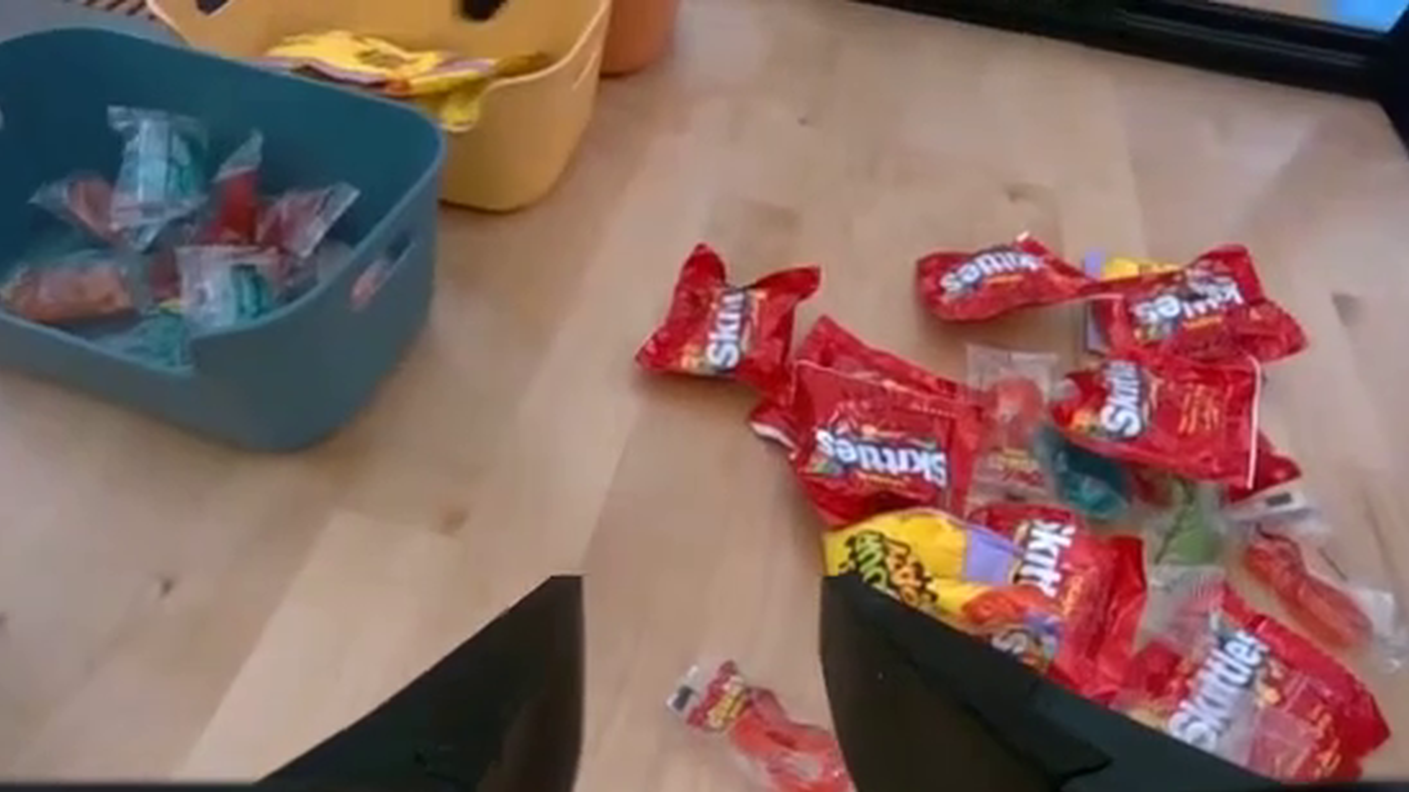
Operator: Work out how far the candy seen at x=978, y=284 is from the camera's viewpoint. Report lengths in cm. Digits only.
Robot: 38.8
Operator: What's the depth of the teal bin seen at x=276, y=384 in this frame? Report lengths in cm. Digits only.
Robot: 28.2
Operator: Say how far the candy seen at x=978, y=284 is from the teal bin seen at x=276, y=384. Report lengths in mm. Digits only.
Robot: 306
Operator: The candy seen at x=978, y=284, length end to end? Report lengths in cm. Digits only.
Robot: 7.3
